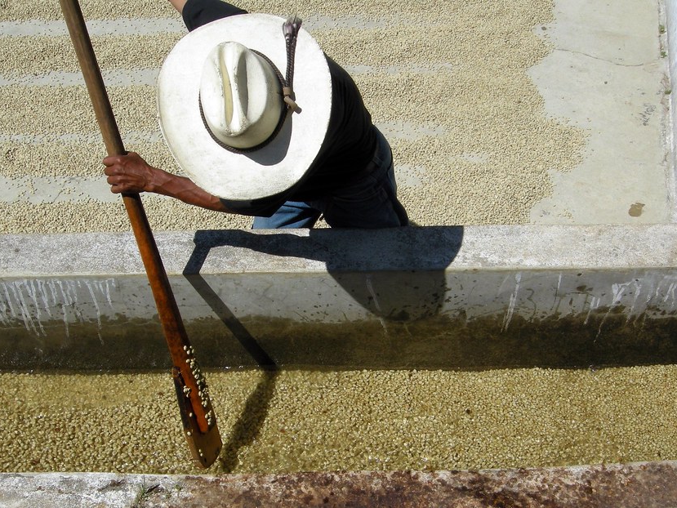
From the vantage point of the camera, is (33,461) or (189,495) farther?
(33,461)

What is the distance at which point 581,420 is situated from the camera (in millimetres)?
2623

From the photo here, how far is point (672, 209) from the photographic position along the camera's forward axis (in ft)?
12.0

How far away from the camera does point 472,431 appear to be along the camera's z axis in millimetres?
2599

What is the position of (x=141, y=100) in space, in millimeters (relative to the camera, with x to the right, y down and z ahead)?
(-1233, -959, 4232)

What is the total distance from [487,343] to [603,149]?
1788 mm

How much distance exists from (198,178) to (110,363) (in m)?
1.17

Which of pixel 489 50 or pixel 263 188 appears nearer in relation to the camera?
pixel 263 188

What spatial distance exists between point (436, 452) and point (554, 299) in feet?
2.39

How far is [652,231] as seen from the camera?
2.55m

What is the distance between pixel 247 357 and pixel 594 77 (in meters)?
2.94

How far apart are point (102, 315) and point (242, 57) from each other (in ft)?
4.26

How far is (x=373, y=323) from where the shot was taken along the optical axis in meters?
2.67

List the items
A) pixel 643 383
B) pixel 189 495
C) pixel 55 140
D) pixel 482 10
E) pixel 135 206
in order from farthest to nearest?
pixel 482 10 > pixel 55 140 > pixel 643 383 > pixel 135 206 > pixel 189 495

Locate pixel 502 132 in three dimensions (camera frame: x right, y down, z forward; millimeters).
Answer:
(972, -718, 4006)

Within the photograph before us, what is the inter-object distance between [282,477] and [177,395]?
75 centimetres

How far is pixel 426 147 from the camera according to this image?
13.0ft

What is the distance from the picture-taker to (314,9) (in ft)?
15.8

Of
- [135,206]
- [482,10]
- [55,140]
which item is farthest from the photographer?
[482,10]

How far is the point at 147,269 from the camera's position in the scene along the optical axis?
234cm

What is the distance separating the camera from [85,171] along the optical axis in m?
3.86

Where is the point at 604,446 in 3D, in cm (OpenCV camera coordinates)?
(100, 72, 254)

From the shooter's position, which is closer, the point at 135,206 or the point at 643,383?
the point at 135,206
